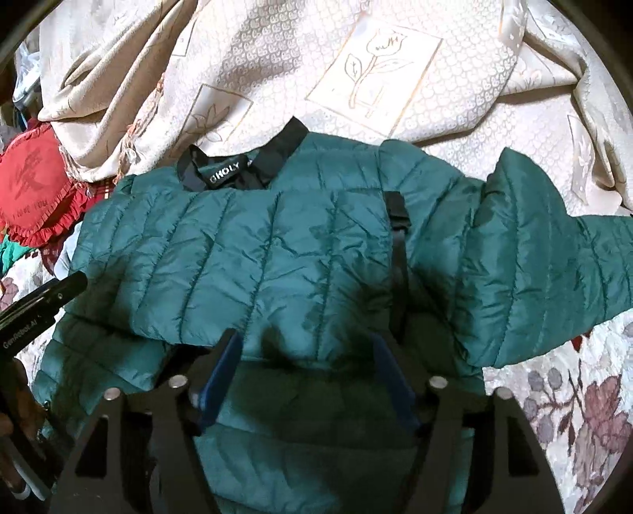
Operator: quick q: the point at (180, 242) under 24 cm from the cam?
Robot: Yes
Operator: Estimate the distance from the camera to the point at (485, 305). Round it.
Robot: 13 cm
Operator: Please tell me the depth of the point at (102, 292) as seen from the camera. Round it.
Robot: 18 cm
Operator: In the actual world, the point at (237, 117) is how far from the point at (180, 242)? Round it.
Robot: 21 cm
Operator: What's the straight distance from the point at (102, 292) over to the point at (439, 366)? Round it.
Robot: 31 cm
